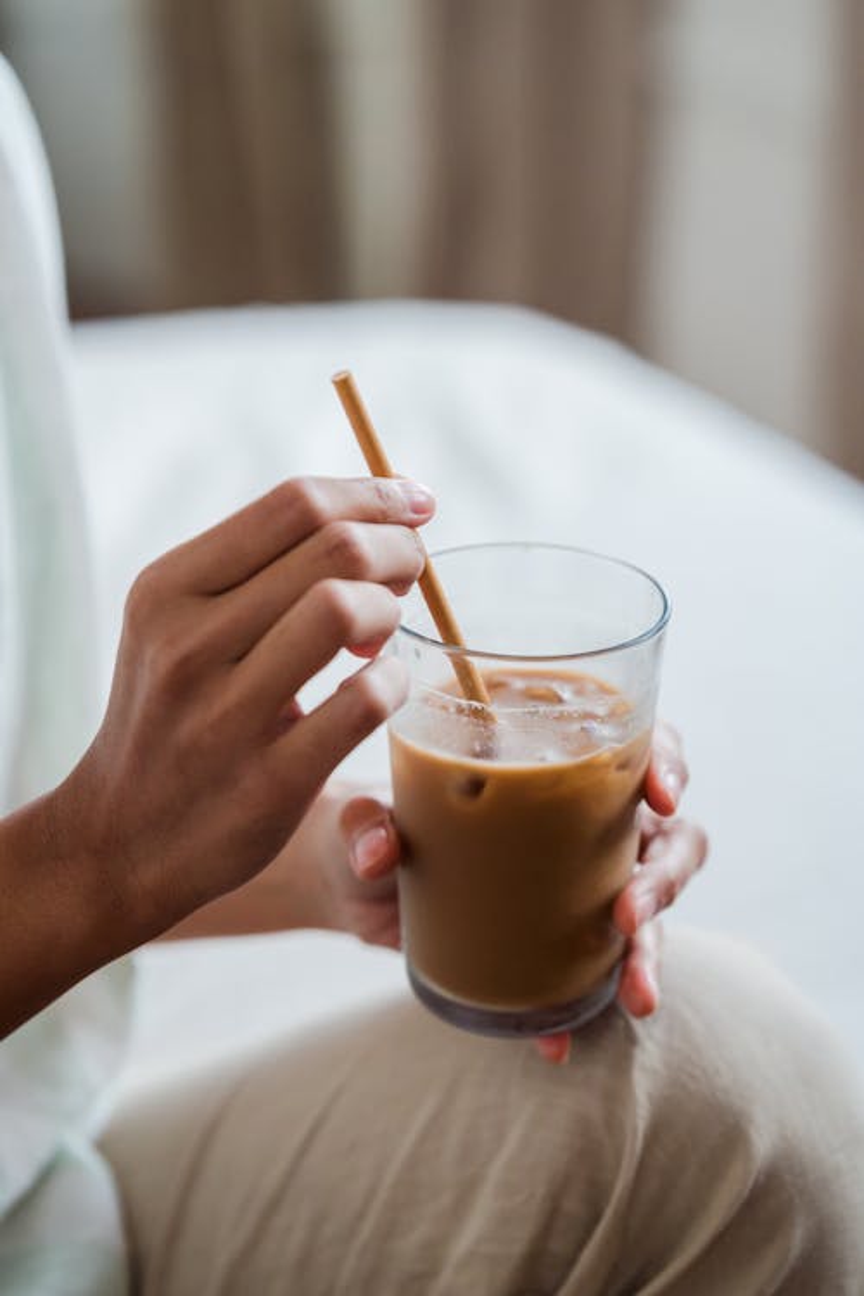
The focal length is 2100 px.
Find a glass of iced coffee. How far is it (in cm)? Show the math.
Pixel: (522, 783)
Endpoints: (498, 1032), (550, 545)
Span in the image = sqrt((550 - 498)^2 + (1032 - 545)^2) = 490 px
Real span ≈ 13.7 cm
Depth = focal length * real span / span in the image = 2100 * 13.7 / 490 = 58.7 cm
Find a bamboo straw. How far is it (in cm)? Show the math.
Pixel: (427, 574)
Endpoints: (341, 374), (486, 705)
Span in the image = sqrt((486 - 341)^2 + (705 - 374)^2) = 361 px
Real span ≈ 9.7 cm
Depth = focal length * real span / span in the image = 2100 * 9.7 / 361 = 56.4 cm
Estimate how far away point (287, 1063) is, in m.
0.65
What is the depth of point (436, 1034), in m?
0.63
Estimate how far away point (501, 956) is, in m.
0.60
